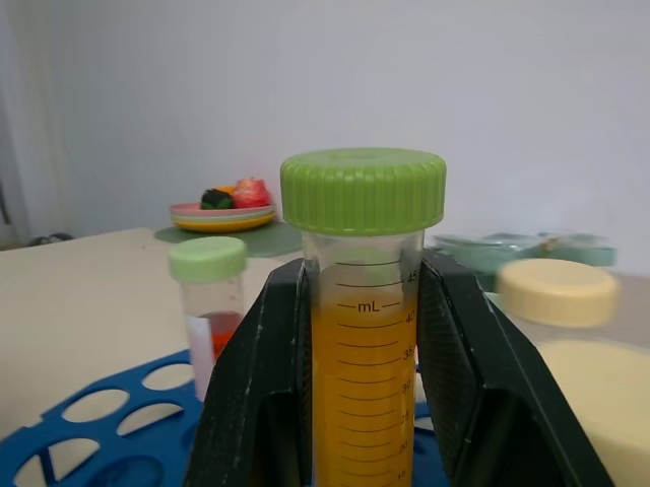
Is the camera more than 6 centimetres away from the yellow tube at (362, 387)? Format: JSON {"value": true}
Let me know the depth of pixel (323, 217). [cm] Format: JSON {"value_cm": 7.2}
What depth would a depth sensor at the camera report for pixel (95, 435) in cm? Format: JSON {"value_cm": 16.6}
In three-dimensional space, how far apart are the yellow tube at (362, 387) and pixel (362, 377) in cm? Format: JSON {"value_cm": 0.2}
Tell which is farther away: pixel (425, 196) or pixel (540, 268). Format: JSON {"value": "pixel (540, 268)"}
Is pixel (362, 377) less than 20 centimetres from the camera? Format: JSON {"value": true}
